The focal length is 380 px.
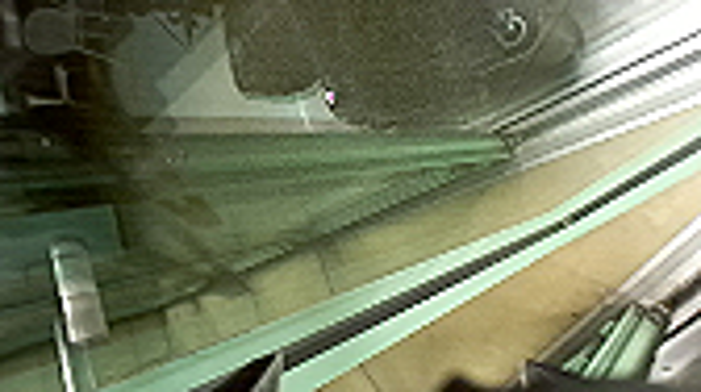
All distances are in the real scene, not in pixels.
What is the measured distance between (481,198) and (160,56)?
1028 mm

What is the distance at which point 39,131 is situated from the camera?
193 millimetres

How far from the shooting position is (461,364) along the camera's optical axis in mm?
1171

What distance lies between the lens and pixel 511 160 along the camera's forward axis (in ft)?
3.436

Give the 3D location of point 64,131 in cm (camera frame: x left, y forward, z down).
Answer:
(15.4, 20.3, -3.5)

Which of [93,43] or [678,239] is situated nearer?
[93,43]

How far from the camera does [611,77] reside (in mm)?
829

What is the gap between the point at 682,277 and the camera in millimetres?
792

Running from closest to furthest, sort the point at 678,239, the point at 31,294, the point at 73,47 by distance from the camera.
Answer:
the point at 73,47 → the point at 31,294 → the point at 678,239

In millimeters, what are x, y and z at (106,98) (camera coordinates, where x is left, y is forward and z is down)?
(127, 196, -51)

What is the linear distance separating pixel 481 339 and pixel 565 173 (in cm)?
54.3

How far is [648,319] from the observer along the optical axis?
0.755m

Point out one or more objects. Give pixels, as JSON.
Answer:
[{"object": "glass door", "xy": [214, 306]}, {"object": "metal handle", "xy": [81, 298]}]

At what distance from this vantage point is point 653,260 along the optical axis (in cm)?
84.3

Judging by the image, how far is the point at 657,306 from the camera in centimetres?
78.2

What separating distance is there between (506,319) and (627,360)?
1.300 feet

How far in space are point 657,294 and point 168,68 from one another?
1015mm

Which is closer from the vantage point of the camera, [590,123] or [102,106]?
[102,106]
